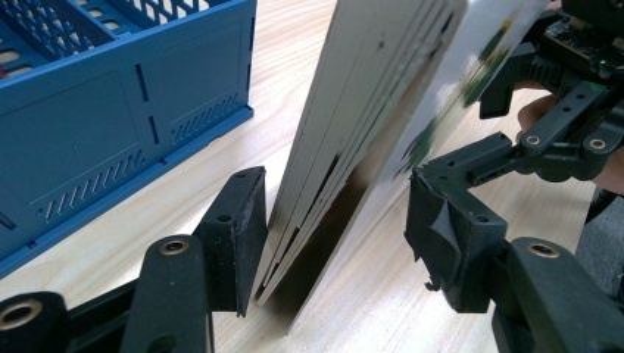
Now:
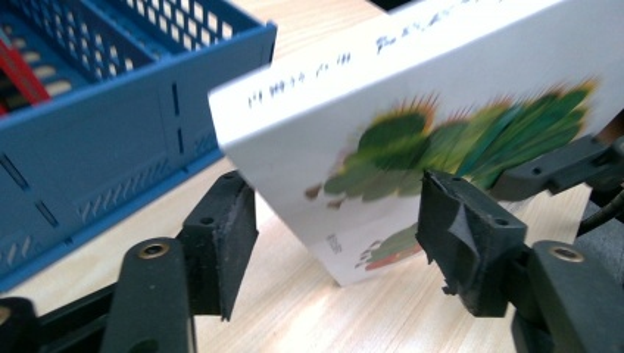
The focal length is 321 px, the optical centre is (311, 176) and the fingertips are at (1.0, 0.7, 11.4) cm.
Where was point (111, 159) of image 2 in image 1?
[71, 152]
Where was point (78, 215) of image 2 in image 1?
[40, 215]
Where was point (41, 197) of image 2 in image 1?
out of view
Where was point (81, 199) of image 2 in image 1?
[41, 197]
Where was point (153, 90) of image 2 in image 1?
[113, 72]
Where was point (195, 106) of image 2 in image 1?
[166, 91]
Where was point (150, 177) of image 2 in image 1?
[123, 170]
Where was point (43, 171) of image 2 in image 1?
out of view
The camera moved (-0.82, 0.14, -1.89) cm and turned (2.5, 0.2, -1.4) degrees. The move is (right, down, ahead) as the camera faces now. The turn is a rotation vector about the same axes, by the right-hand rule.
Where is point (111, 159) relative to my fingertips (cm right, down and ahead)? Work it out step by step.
Same point in image 1: (71, 152)
Lens distortion: small
Without the rotation = (71, 152) rotated by (-2.5, -0.2, 1.4) degrees = (70, 160)
Parallax in x = 70 - 111 = -41 px
Pixels from centre = 70 - 311 = -241 px
Depth = (focal length × move right - pixels from centre × move ahead) / parallax = (321 × (-0.82) - (-241) × (-1.89)) / (-41) = (-263.22 - 455.49) / (-41) = -718.71 / (-41) = 17.5 cm
Right of the camera = (x - centre x) × depth / focal length = (111 - 311) × 17.5 / 321 = -10.9 cm
Down from the camera = (y - centre y) × depth / focal length = (159 - 176) × 17.5 / 321 = -0.9 cm
From the fingertips = (right, down, depth) - fingertips = (-10.9, -0.9, 17.5) - (1.0, 0.7, 11.4) = (-11.9, -1.6, 6.1) cm
If I closed now, would that point be between the fingertips? no
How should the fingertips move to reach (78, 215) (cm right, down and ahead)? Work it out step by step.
Same point in image 1: (40, 215)
Lens distortion: small
Without the rotation = (40, 215) rotated by (-2.5, -0.2, 1.4) degrees = (35, 223)
Parallax in x = 35 - 78 = -43 px
Pixels from centre = 35 - 311 = -276 px
Depth = (focal length × move right - pixels from centre × move ahead) / parallax = (321 × (-0.82) - (-276) × (-1.89)) / (-43) = (-263.22 - 521.64) / (-43) = -784.86 / (-43) = 18.3 cm
Right of the camera = (x - centre x) × depth / focal length = (78 - 311) × 18.3 / 321 = -13.3 cm
Down from the camera = (y - centre y) × depth / focal length = (215 - 176) × 18.3 / 321 = 2.2 cm
From the fingertips = (right, down, depth) - fingertips = (-13.3, 2.2, 18.3) - (1.0, 0.7, 11.4) = (-14.3, 1.5, 6.9) cm
If I closed now, would that point be between the fingertips? no
